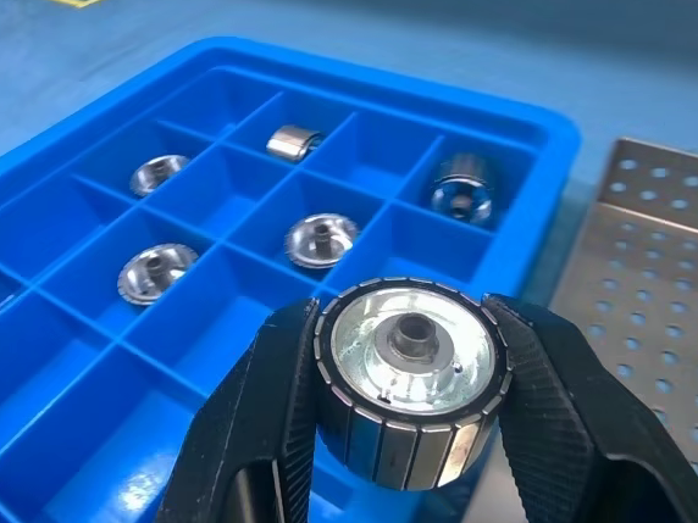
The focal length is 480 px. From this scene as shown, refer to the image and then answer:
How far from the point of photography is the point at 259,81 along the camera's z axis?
27.0 cm

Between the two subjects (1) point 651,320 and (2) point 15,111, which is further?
(2) point 15,111

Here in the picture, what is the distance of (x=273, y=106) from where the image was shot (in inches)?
10.46

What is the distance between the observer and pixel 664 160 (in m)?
0.240

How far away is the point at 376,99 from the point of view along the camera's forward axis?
0.246 m

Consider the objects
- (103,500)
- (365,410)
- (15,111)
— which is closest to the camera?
(365,410)

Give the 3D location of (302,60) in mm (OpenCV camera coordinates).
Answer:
(-26, -110, 261)

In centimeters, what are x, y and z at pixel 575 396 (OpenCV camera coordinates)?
(3.0, 1.8, 6.4)

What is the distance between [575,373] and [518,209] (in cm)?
12.9

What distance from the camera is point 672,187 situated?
9.67 inches

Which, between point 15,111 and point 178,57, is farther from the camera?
point 15,111

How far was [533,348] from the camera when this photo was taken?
0.250 ft

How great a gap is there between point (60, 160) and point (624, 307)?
278mm

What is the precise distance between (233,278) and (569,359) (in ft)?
0.560

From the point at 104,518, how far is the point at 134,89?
0.202 meters

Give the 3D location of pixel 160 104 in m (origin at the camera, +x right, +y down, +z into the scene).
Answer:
(-0.103, -0.086, 0.260)

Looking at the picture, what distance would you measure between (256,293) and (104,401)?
7.4cm

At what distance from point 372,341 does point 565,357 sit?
31 millimetres

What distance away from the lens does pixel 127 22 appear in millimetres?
483

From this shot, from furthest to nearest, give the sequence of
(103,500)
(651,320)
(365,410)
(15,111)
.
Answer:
(15,111) → (651,320) → (103,500) → (365,410)

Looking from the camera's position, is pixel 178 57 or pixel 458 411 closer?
pixel 458 411

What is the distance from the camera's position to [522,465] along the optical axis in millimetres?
78

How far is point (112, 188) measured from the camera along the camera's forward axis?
25.3 centimetres
